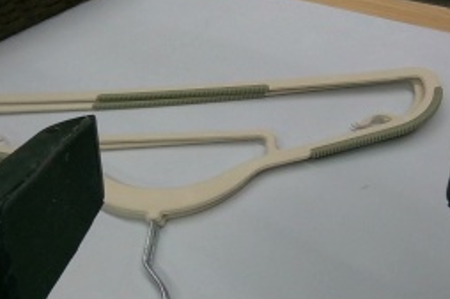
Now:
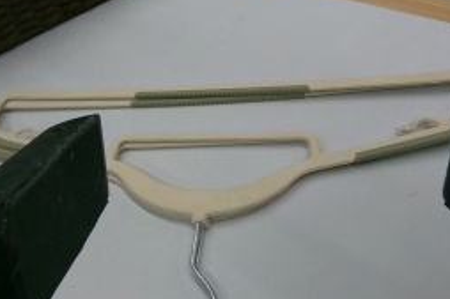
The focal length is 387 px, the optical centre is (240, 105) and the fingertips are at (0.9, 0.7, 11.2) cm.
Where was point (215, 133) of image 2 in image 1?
[174, 133]
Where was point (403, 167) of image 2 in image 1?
[356, 161]
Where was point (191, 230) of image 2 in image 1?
[145, 228]
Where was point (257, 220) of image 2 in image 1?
[213, 216]
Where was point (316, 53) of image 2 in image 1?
[278, 54]
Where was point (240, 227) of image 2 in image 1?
[195, 224]
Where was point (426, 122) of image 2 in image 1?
[380, 118]
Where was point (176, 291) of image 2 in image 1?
[127, 288]
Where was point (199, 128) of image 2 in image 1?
[159, 128]
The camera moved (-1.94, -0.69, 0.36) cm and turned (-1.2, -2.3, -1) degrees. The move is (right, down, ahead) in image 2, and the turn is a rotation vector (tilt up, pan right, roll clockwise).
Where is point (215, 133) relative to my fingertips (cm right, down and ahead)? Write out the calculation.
Same point in image 1: (174, 133)
Lens distortion: small
Without the rotation = (174, 133) rotated by (1.2, 2.3, 1) degrees = (190, 124)
Shift in x = 190 - 215 = -25 px
Pixels from centre = 190 - 240 = -50 px
Depth = (focal length * move right - pixels from centre * move ahead) / shift = (387 * (-1.94) - (-50) * 0.36) / (-25) = (-750.78 - (-18)) / (-25) = -732.78 / (-25) = 29.3 cm
Right of the camera = (x - centre x) * depth / focal length = (215 - 240) * 29.3 / 387 = -1.9 cm
Down from the camera = (y - centre y) * depth / focal length = (133 - 105) * 29.3 / 387 = 2.1 cm
Offset = (right, down, depth) - fingertips = (-1.9, 2.1, 29.3) - (0.9, 0.7, 11.2) = (-2.8, 1.4, 18.1) cm
Would closing now pinch that exact spot? no
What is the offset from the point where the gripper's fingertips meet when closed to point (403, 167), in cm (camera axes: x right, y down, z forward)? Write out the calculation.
Same point in image 1: (356, 161)
Lens distortion: small
Without the rotation = (356, 161) rotated by (1.2, 2.3, 1) degrees = (372, 156)
Shift in x = 372 - 403 = -31 px
Pixels from centre = 372 - 240 = 132 px
Depth = (focal length * move right - pixels from centre * move ahead) / shift = (387 * (-1.94) - 132 * 0.36) / (-31) = (-750.78 - 47.52) / (-31) = -798.3 / (-31) = 25.8 cm
Right of the camera = (x - centre x) * depth / focal length = (403 - 240) * 25.8 / 387 = 10.9 cm
Down from the camera = (y - centre y) * depth / focal length = (167 - 105) * 25.8 / 387 = 4.1 cm
Offset = (right, down, depth) - fingertips = (10.9, 4.1, 25.8) - (0.9, 0.7, 11.2) = (10.0, 3.4, 14.6) cm
Would closing now pinch that exact spot? no
